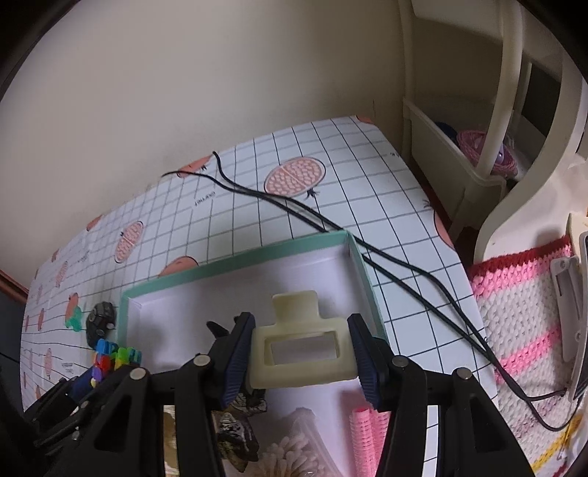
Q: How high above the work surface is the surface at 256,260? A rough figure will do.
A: 2 centimeters
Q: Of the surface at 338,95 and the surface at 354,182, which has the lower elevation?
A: The surface at 354,182
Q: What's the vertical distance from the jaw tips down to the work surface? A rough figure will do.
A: 4 centimeters
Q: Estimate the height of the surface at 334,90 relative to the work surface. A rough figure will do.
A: 3 centimeters
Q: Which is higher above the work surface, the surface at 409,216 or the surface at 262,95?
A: The surface at 262,95
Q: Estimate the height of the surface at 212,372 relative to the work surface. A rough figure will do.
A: 9 centimeters
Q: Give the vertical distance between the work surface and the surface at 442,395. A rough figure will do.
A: 8 centimeters
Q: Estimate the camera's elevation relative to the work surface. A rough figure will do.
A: 16 centimeters
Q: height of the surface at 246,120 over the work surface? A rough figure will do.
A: 2 centimeters
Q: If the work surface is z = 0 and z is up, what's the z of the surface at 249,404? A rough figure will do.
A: 3 centimeters
